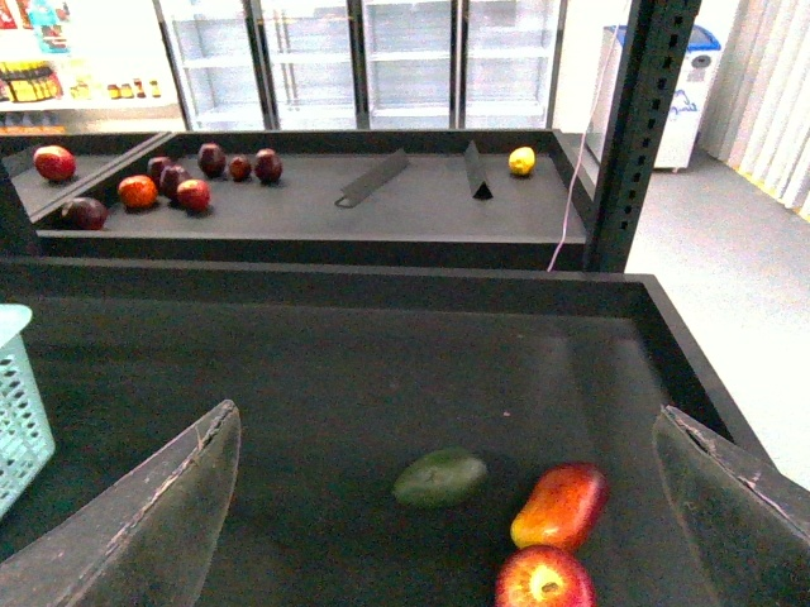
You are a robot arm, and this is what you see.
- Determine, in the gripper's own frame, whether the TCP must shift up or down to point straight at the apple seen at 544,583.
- You'd move down.
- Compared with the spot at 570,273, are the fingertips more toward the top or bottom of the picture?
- The fingertips are closer to the bottom edge than the spot at 570,273.
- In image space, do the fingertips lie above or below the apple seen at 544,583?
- In the picture, the fingertips are above the apple seen at 544,583.
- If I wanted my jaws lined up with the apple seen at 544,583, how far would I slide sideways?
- Looks like 102 millimetres to the right.
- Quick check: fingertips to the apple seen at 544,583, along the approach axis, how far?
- 159 millimetres.
